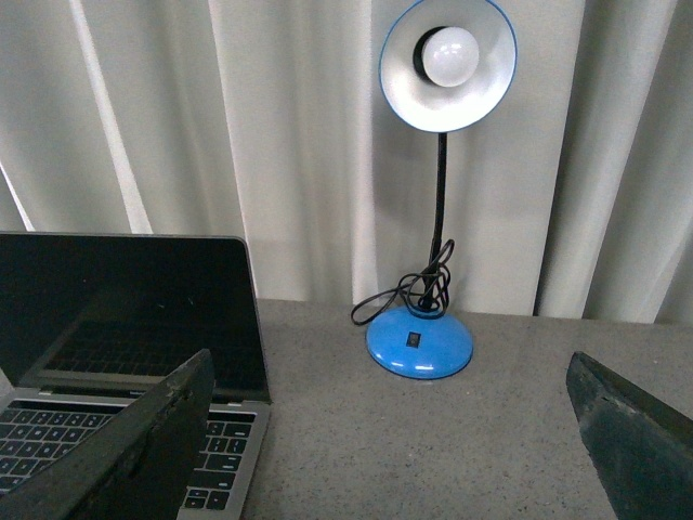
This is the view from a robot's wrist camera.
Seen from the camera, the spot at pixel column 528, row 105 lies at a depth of 486mm.
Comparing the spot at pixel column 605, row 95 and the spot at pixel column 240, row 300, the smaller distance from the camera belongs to the spot at pixel column 240, row 300.
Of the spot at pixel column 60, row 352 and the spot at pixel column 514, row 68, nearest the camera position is the spot at pixel column 514, row 68.
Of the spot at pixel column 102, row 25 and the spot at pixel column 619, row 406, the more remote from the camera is the spot at pixel column 102, row 25.
